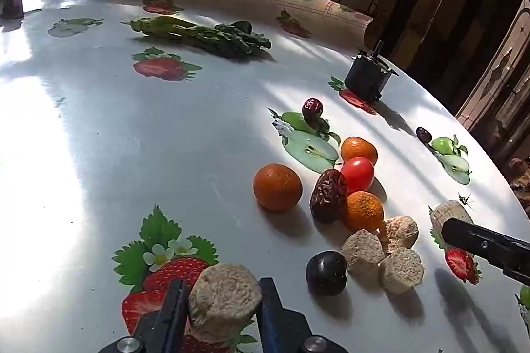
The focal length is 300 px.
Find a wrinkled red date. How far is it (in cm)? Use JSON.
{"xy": [327, 198], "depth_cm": 19.0}
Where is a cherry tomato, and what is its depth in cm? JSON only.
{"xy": [359, 171], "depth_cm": 21.4}
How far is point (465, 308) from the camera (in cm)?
18.4
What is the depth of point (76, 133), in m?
0.20
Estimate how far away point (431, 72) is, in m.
1.05
